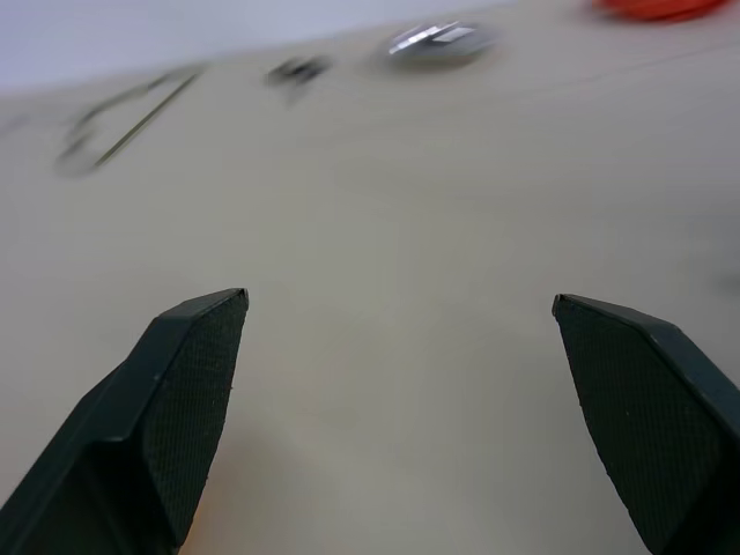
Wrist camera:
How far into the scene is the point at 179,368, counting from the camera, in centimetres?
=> 6.7 cm.
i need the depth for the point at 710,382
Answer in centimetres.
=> 6.3 cm.
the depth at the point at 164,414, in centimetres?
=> 6.2 cm.
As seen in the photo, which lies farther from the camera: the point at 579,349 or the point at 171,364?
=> The point at 579,349.
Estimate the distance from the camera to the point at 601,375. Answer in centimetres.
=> 8.3 cm.
